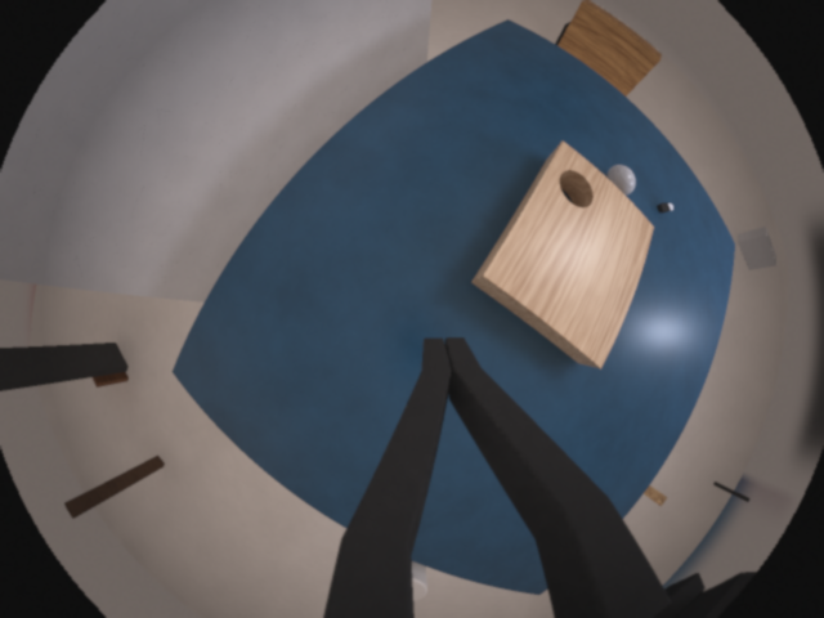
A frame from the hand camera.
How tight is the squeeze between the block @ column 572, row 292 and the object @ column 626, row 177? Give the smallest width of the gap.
22 mm
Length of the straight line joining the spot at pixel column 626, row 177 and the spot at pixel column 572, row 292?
193 mm
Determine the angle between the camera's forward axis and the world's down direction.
2°
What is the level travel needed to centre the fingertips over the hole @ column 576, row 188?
224 mm
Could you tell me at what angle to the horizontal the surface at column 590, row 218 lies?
0°
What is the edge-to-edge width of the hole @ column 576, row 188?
46 mm
